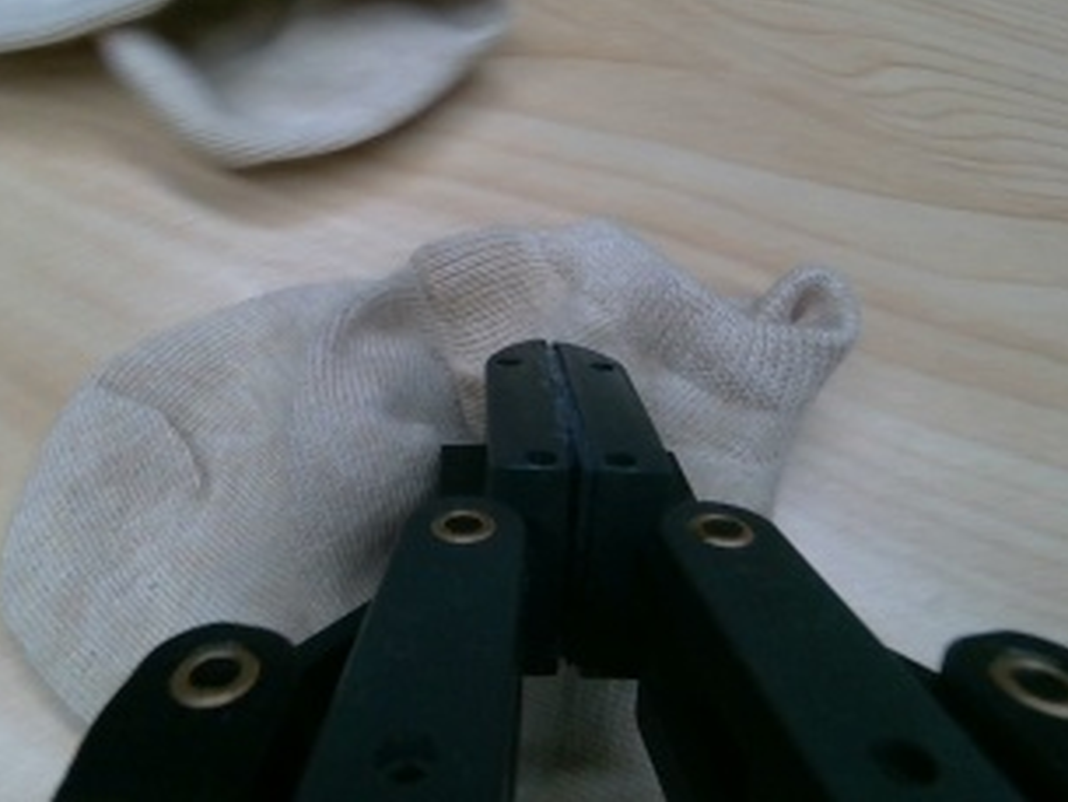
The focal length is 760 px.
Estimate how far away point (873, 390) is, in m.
0.126
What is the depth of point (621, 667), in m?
0.077
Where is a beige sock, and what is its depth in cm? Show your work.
Location: (236, 471)
Endpoints: (3, 558), (851, 300)
Size in the image = sqrt((851 - 3)^2 + (558 - 300)^2) = 886 px
Real size ≈ 11.8 cm
Distance from the camera = focal length * real size / size in the image = 760 * 11.8 / 886 = 10.1 cm
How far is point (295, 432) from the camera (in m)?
0.093
